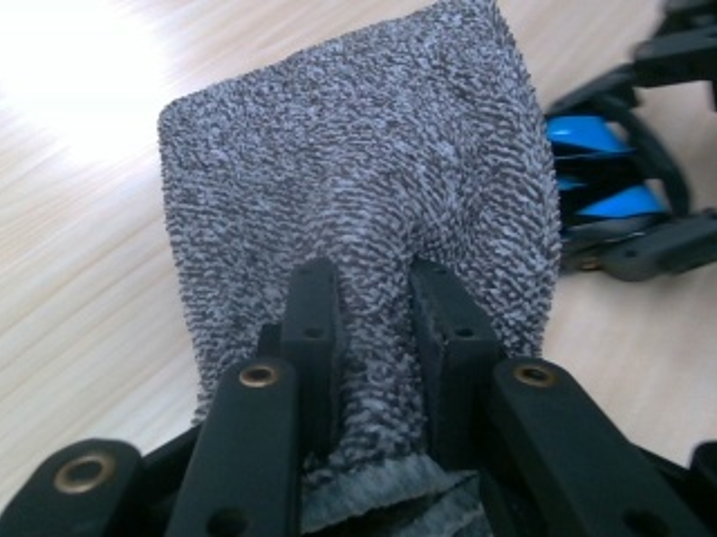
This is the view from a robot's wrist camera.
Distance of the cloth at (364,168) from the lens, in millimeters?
104
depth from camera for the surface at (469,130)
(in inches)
4.6
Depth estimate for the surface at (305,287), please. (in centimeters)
8.3
